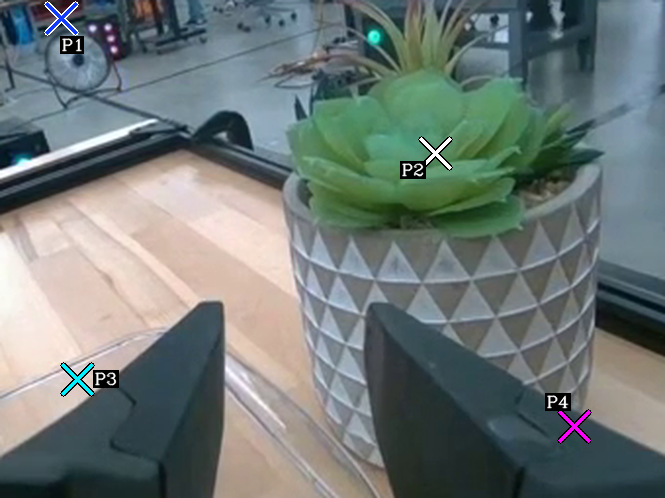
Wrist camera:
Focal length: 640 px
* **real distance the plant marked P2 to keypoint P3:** 27.5cm
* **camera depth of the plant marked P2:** 23.3cm
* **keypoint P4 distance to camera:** 7.0cm
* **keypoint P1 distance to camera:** 397.7cm
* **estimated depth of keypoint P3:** 38.6cm
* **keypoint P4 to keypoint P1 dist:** 457.6cm
